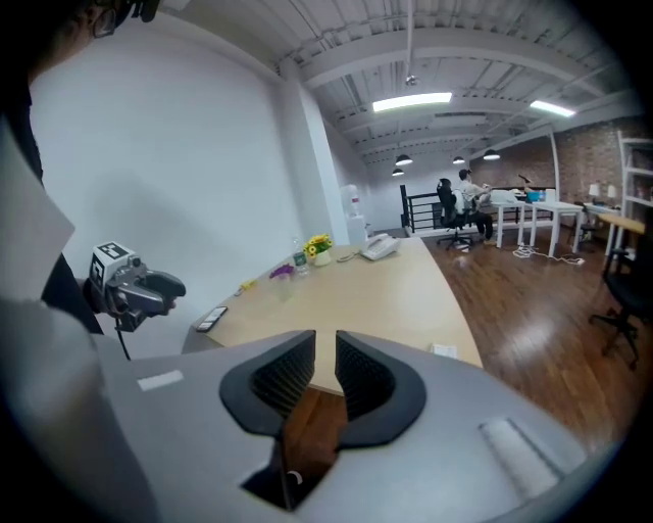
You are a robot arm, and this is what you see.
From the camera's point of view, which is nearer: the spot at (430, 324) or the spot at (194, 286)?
spot at (430, 324)
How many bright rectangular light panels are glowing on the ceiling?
Two
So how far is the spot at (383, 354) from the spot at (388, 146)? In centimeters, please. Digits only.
598.2
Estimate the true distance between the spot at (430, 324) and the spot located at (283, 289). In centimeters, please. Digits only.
54.2
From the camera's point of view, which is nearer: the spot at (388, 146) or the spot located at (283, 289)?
spot located at (283, 289)
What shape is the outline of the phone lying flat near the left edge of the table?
Rectangular
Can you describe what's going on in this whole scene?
A gripper with two black, ribbed fingers is pointed at a light wooden table holding flowers, a bottle, a desk phone and a few small items. Someone stands at the left with a handheld device bearing a black-and-white marker. Behind the table is a room with a wooden floor, a brick wall and a person sitting near white desks.
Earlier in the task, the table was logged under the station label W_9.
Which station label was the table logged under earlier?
Station label W_9
